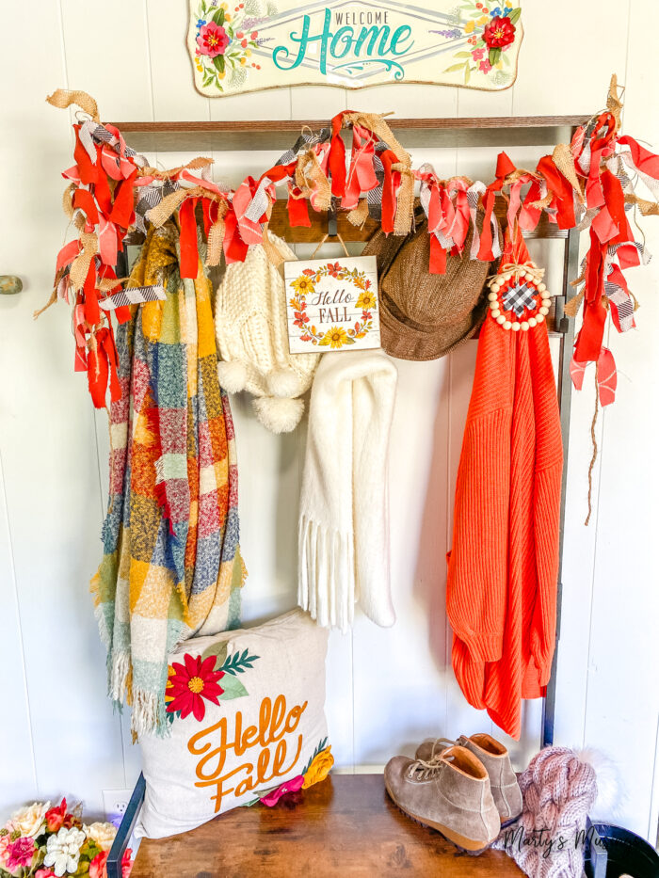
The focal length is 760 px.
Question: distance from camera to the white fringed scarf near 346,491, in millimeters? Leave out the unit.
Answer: 1525

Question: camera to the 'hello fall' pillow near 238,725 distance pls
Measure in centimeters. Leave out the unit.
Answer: 153.4

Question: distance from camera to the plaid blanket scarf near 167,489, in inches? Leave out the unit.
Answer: 56.3

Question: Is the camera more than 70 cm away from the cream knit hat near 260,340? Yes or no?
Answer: yes

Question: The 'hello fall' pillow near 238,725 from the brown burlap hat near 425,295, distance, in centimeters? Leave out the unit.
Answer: 92.9

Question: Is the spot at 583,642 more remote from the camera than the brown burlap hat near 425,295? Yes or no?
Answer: yes

